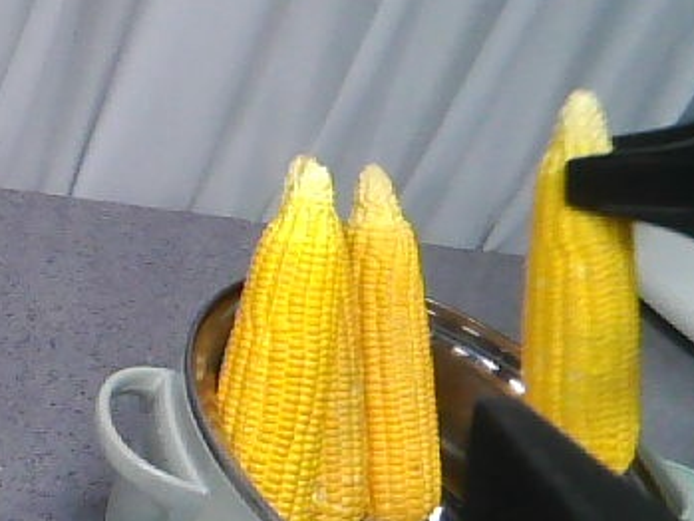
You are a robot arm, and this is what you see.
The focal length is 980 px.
I need to know which is nearer the camera, point column 4, row 229 or point column 408, row 156.
Point column 4, row 229 is nearer the lens.
How far back from the lens is point column 142, row 466? [mm]
Somewhere near 375 mm.
quick q: point column 303, row 337 farther from cam than point column 533, row 70?
no
please estimate depth for point column 34, row 386
[mm]
The camera is 560 mm from point column 34, row 386.
